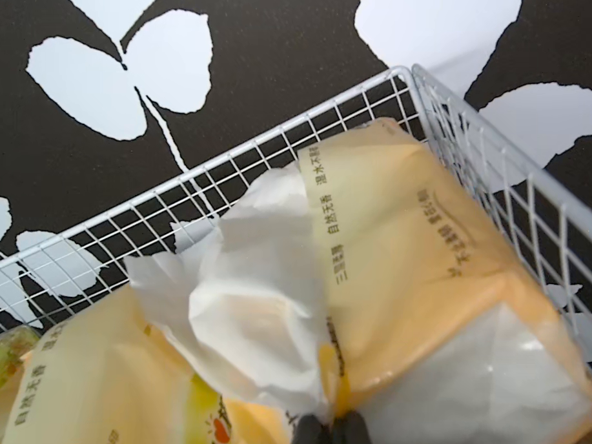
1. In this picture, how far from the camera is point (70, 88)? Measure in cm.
31.5
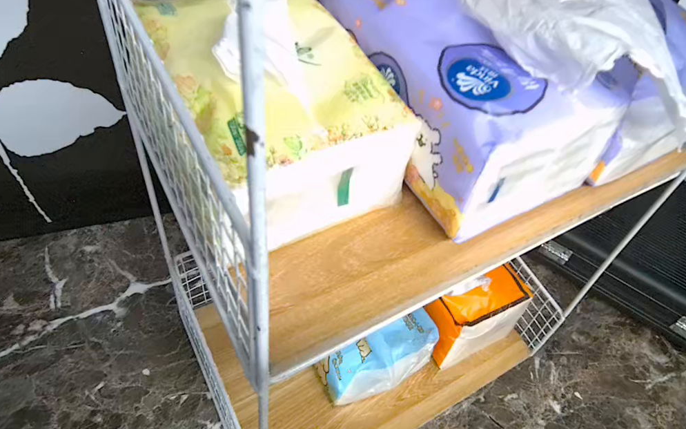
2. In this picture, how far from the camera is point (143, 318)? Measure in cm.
44.7
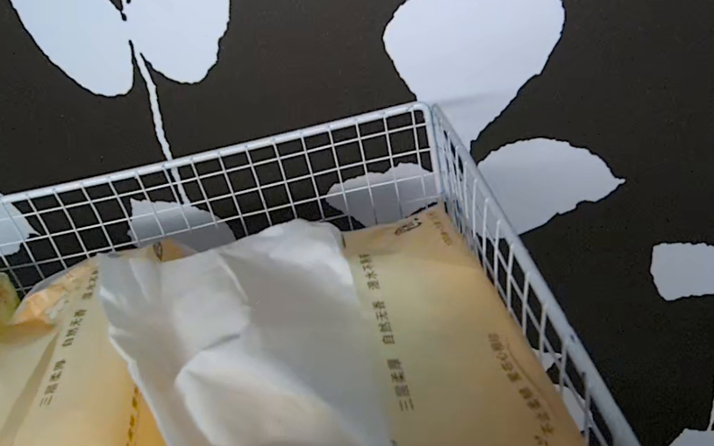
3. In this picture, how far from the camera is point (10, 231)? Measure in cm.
45.7
